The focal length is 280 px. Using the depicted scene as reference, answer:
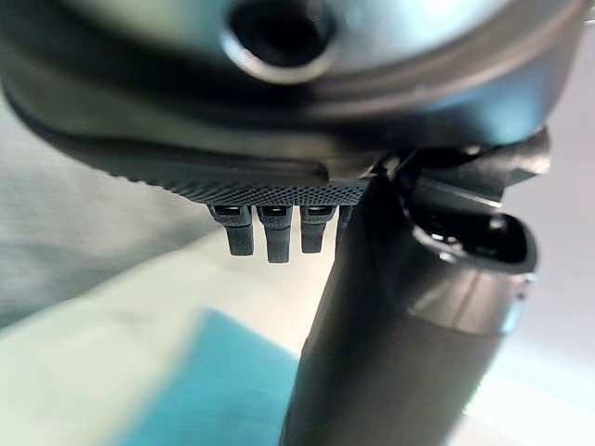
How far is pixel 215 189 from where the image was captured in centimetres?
8.2

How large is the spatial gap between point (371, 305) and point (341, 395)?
30 mm

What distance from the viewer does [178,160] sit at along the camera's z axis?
61 mm

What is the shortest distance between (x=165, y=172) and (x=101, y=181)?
41.8 centimetres

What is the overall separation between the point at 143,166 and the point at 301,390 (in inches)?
3.07

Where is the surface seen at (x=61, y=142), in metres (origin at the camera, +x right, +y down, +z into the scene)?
(-0.051, -0.019, 0.058)

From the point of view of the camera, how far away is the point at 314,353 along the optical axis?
0.08 m

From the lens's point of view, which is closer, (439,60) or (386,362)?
(439,60)

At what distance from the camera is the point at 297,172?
0.213 ft

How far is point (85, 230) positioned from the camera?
1.197 ft

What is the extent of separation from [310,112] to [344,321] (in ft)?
0.16

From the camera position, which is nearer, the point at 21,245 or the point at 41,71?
the point at 41,71

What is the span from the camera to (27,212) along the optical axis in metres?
0.36

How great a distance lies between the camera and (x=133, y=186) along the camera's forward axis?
0.40 metres

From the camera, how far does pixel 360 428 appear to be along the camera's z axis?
0.253ft

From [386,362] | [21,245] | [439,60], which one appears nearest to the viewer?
[439,60]

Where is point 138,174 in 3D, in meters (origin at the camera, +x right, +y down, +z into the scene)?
(-0.039, -0.014, 0.064)

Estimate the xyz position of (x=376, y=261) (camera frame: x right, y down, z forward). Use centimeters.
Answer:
(1.5, 0.6, 6.3)

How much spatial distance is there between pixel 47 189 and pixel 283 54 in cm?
47.6

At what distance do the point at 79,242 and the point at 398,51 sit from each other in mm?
445

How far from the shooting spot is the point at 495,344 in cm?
6.0

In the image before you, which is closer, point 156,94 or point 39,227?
point 156,94

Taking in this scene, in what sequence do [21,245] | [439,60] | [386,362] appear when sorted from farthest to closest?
[21,245] → [386,362] → [439,60]
